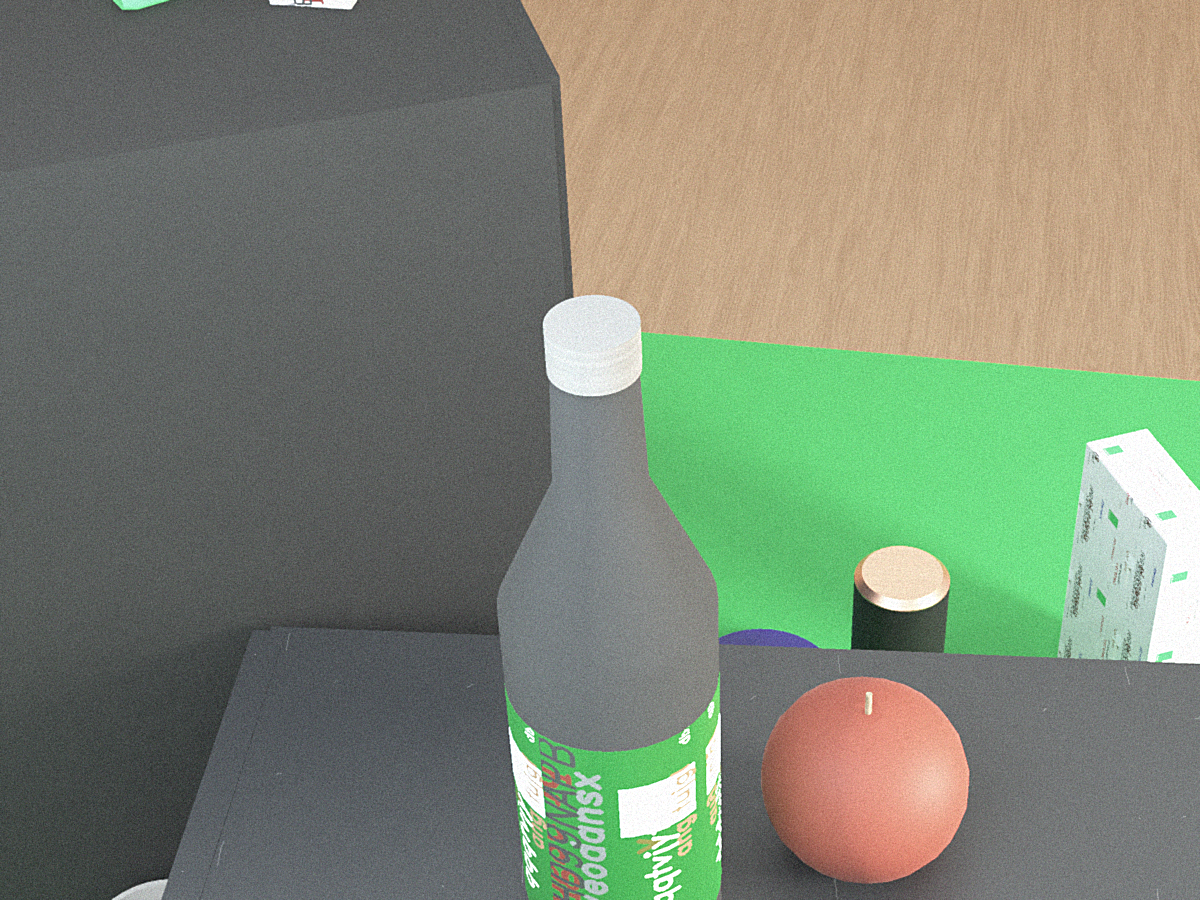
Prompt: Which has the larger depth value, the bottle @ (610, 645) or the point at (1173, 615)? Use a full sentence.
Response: Seen from the camera, of the bottle @ (610, 645) and the point at (1173, 615) the further one is the point at (1173, 615).

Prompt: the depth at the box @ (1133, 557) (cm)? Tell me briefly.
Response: The box @ (1133, 557) is at a depth of 111 centimeters.

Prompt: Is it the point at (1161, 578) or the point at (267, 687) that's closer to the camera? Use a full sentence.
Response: For the point at (1161, 578) versus the point at (267, 687), closer to the camera is the point at (267, 687).

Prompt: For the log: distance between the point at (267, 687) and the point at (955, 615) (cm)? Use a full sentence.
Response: The real-world distance between the point at (267, 687) and the point at (955, 615) is approximately 52 centimeters.

